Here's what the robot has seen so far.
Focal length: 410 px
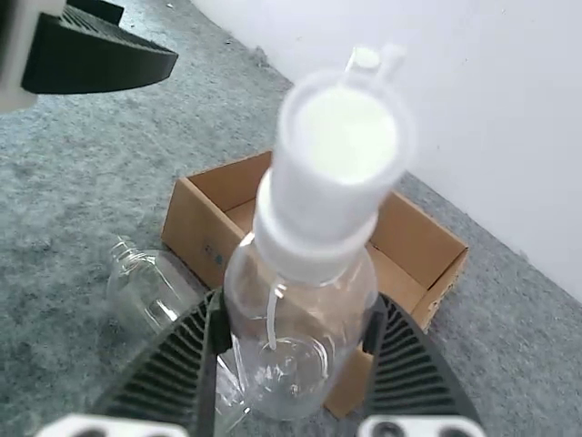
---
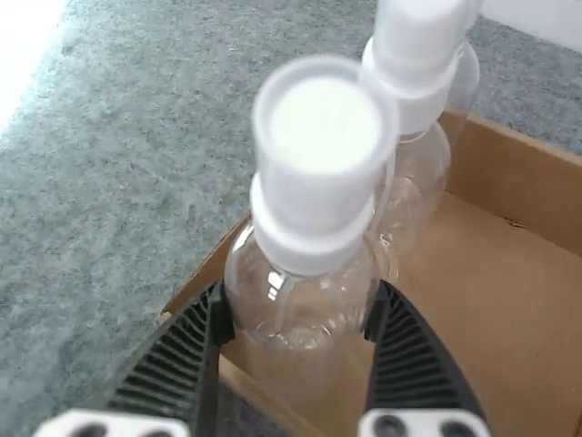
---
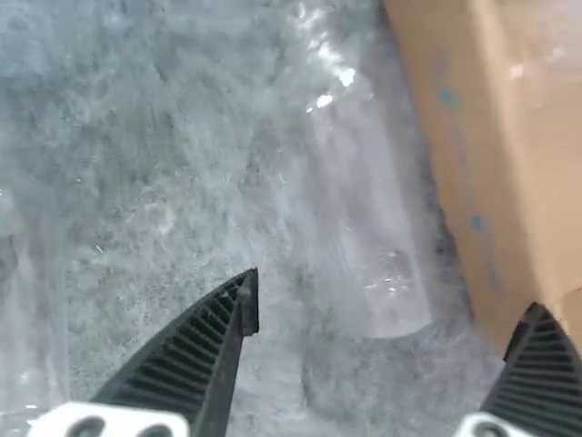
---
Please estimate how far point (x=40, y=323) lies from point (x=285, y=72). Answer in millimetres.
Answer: approximately 133 millimetres
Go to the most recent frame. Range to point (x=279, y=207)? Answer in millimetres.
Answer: approximately 165 millimetres
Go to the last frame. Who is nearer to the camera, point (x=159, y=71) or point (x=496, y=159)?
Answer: point (x=496, y=159)
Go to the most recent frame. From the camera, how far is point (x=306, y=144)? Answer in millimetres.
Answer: approximately 165 millimetres
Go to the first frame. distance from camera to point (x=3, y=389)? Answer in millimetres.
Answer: approximately 176 millimetres
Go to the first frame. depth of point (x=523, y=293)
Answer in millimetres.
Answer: approximately 394 millimetres
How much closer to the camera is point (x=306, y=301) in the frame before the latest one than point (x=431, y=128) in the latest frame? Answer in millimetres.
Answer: 62 millimetres
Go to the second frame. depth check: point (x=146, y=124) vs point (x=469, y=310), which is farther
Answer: point (x=146, y=124)
